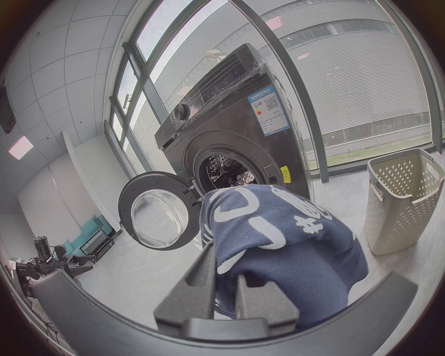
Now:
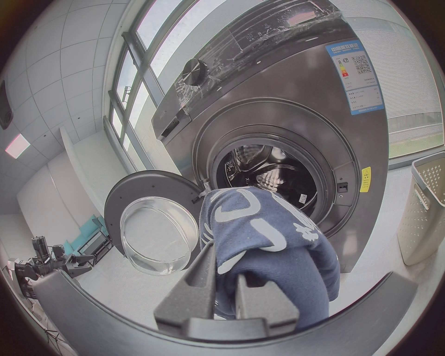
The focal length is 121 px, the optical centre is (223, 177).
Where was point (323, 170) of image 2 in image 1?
[258, 170]
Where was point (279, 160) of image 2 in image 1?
hidden
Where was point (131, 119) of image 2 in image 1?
[131, 124]
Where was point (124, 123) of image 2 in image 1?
[124, 128]
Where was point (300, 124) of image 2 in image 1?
[240, 144]
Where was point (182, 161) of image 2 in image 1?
[177, 165]
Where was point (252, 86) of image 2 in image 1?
[212, 123]
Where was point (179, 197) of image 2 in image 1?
[174, 190]
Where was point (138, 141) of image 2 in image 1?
[138, 145]
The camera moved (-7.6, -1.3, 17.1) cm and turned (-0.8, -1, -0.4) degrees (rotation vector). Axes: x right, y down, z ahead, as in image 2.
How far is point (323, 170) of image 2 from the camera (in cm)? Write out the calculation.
In image 1: (258, 170)
Lens distortion: too large to triangulate
Depth ≈ 19.0 cm
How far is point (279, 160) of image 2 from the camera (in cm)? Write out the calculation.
In image 1: hidden, so can't triangulate
Depth ≈ 50.8 cm
